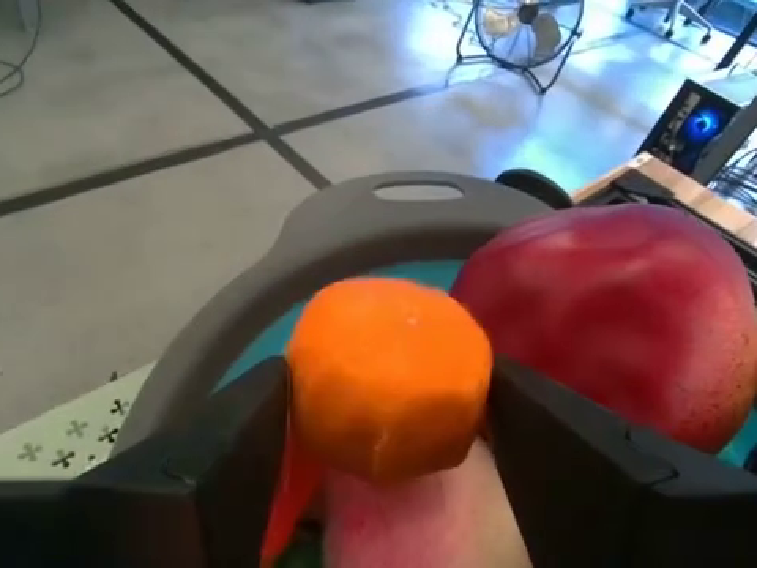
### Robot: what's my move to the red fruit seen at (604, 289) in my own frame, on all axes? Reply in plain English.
About 5cm right, 1cm up and 2cm forward.

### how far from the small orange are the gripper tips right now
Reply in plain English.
It measures 2cm.

